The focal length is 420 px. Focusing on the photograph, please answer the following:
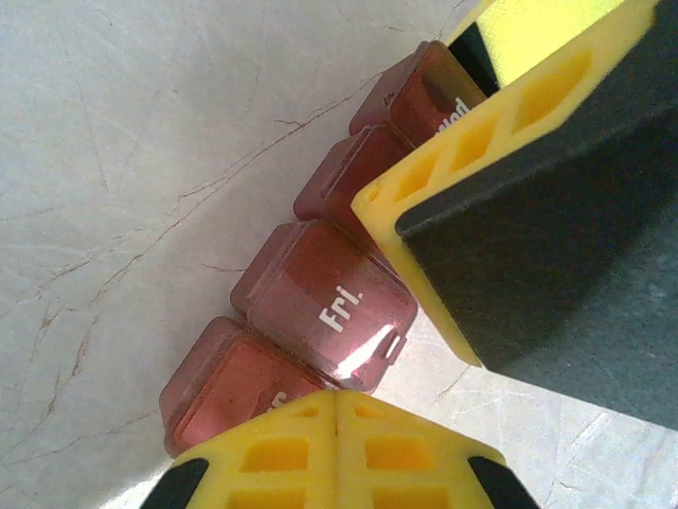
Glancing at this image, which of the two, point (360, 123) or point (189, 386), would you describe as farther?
point (360, 123)

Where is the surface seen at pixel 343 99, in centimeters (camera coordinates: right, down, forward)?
(0.3, -4.5, 11.9)

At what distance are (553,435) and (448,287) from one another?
15.1 cm

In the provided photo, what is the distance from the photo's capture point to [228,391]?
0.08m

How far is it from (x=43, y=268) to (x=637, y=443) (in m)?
0.26

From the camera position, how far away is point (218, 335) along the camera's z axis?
0.294 feet

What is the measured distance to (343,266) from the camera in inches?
3.73

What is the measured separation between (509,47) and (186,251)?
0.318 ft

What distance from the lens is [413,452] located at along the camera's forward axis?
0.07m

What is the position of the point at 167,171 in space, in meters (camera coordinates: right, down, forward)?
(-0.039, -0.020, 0.097)

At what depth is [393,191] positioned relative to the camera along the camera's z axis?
7.1 cm

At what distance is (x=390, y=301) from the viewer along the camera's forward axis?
10.1 centimetres

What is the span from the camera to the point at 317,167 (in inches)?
4.55

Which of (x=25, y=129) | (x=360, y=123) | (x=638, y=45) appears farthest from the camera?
(x=360, y=123)

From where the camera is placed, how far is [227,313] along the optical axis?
106 mm

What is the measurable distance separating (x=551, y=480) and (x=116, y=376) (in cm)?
17.5

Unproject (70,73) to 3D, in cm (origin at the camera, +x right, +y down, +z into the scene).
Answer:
(-5.6, -3.9, 8.7)

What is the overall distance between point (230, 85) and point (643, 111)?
0.09m

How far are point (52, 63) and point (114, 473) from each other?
0.09 m

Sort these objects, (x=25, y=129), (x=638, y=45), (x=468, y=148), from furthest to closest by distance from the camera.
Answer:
(x=25, y=129)
(x=468, y=148)
(x=638, y=45)

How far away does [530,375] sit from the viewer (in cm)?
7.0

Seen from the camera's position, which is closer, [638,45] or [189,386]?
[638,45]

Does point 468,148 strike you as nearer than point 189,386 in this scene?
Yes
